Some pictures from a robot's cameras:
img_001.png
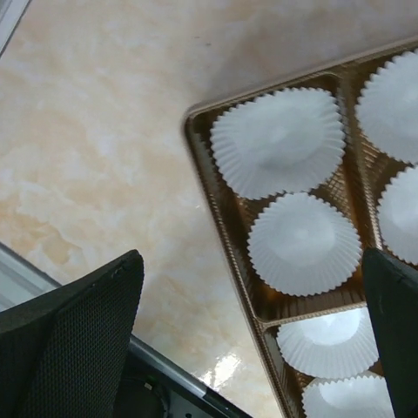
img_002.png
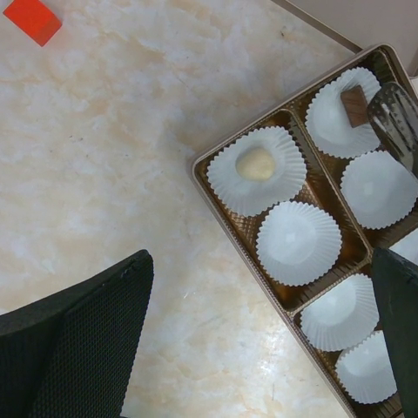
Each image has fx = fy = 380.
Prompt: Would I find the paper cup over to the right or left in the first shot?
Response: Right

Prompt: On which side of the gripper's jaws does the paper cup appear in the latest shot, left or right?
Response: Right

